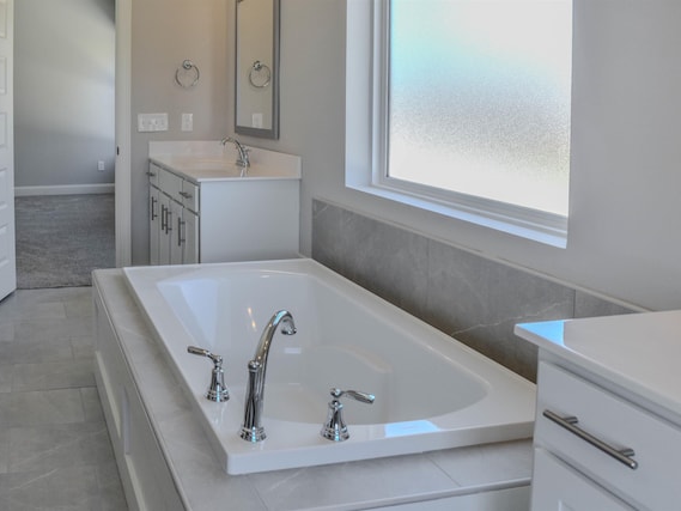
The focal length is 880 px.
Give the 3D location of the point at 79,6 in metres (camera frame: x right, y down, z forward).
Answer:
(-2.94, -2.80, 9.93)

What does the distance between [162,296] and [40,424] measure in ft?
2.44

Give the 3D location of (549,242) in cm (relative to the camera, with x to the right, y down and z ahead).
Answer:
(57, -4, 239)

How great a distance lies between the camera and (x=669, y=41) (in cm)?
192

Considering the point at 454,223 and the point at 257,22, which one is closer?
the point at 454,223

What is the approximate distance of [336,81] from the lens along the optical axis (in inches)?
151

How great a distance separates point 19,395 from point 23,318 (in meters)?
1.30

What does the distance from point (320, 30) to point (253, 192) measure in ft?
2.73

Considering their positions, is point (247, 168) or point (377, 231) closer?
point (377, 231)

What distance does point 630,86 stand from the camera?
2038 mm

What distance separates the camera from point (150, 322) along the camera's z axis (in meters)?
2.87

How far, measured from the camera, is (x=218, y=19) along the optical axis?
5.59 m

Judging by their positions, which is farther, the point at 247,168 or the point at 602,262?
the point at 247,168

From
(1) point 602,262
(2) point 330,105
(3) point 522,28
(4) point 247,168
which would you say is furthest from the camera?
(4) point 247,168

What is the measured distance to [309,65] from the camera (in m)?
4.17

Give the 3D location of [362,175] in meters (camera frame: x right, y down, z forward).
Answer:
(0.09, -0.34, 3.77)

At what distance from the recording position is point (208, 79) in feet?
18.4

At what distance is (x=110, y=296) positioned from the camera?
11.0 feet

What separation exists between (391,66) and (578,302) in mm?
1685

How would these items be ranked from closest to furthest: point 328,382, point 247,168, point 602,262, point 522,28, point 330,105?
1. point 602,262
2. point 522,28
3. point 328,382
4. point 330,105
5. point 247,168

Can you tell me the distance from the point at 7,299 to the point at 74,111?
5.35 m

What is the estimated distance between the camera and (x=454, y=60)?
123 inches

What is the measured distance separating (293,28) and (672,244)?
2827 mm
